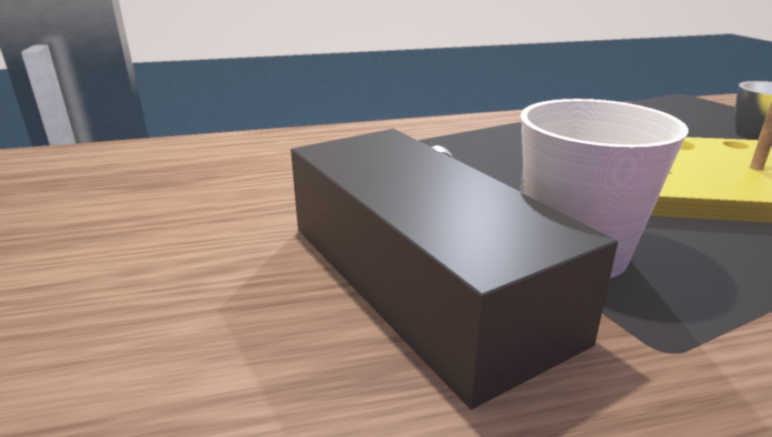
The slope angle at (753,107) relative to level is 81 deg.
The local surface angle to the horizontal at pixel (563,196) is 81 deg.
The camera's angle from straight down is 62 deg.
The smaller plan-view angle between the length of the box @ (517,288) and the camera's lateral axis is 59 deg.
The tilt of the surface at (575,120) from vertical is 9 deg.
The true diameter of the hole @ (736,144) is 2.2 cm.
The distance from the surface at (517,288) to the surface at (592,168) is 10.1 cm.
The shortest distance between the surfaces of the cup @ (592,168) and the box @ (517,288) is 2.2 cm.
